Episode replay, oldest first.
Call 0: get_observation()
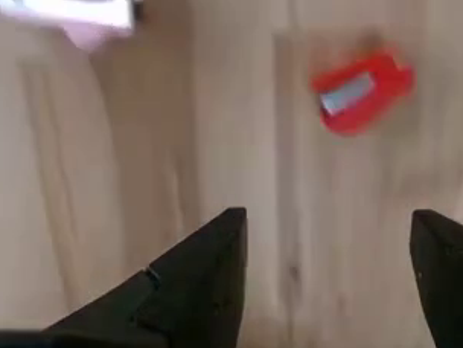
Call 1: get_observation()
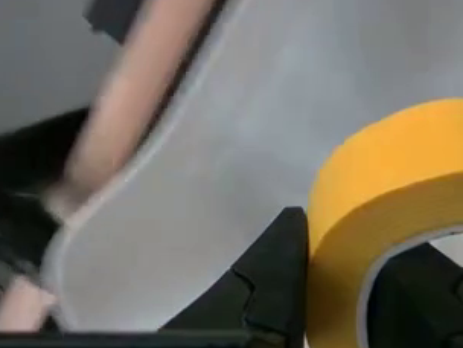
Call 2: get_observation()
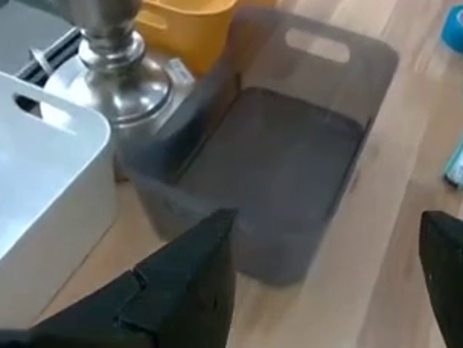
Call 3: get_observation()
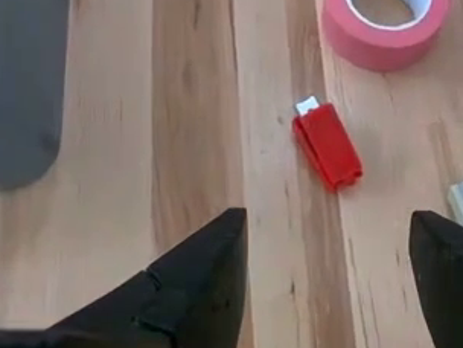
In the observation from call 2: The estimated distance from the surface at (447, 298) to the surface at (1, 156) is 38.5 centimeters.
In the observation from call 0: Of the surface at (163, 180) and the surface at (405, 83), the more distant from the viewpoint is the surface at (163, 180).
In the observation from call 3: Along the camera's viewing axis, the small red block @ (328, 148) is 21.9 centimeters out.
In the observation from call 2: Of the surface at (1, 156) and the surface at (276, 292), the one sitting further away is the surface at (1, 156).
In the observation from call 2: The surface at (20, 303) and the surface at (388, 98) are 34.5 centimeters apart.
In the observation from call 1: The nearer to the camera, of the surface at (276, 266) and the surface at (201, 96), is the surface at (276, 266).
